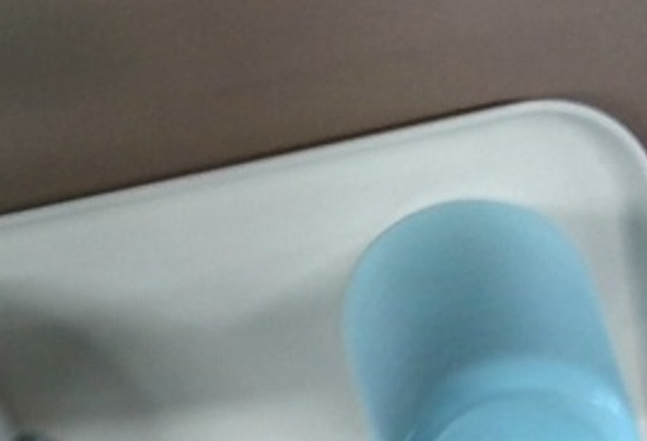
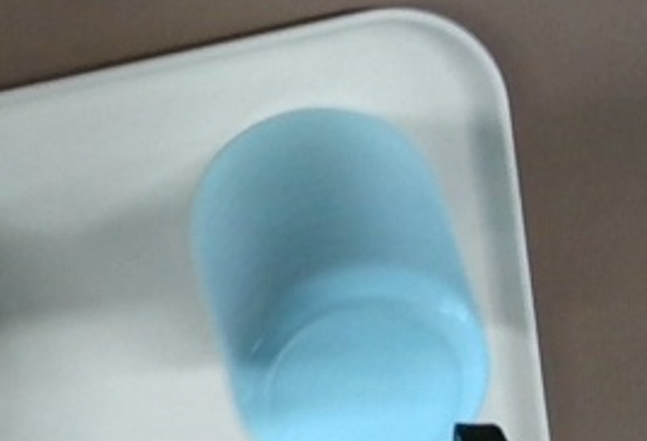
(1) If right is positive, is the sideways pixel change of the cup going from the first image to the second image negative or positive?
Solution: negative
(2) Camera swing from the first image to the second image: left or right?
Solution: right
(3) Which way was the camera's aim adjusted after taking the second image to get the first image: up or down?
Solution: up
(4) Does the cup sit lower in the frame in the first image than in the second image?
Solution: yes
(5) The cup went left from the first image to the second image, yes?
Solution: yes
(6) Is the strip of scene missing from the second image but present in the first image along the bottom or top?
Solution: top
